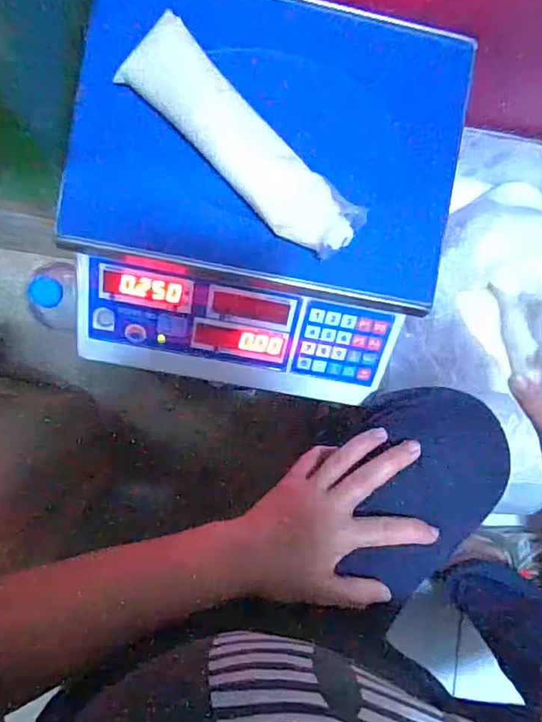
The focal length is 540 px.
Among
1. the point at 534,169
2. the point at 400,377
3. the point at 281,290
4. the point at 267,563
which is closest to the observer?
the point at 267,563

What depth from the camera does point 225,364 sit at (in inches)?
19.74

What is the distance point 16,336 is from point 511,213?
0.73 metres

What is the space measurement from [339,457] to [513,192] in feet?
2.09

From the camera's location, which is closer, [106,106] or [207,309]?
[106,106]

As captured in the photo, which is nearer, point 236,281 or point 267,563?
point 267,563

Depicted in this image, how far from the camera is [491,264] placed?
67.3 centimetres

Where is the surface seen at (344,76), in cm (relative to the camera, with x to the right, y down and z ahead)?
(6.3, -24.1, 46.8)

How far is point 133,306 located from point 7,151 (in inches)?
20.92

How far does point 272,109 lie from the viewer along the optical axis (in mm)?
472

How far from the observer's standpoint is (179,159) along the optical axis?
0.43 m

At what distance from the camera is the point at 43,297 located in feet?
1.91

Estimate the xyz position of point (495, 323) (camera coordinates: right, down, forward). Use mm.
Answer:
(285, -47, 682)

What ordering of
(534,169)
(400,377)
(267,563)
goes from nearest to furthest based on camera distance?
(267,563) < (400,377) < (534,169)

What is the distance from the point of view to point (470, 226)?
2.164 feet

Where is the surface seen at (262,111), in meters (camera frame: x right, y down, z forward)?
(-0.007, -0.213, 0.472)

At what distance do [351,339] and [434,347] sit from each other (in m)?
0.21

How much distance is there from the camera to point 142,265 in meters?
0.45

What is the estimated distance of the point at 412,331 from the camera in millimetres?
658

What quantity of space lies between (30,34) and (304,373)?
66.4 cm

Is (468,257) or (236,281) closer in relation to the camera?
(236,281)

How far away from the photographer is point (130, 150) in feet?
1.39

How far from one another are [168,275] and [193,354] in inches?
3.01
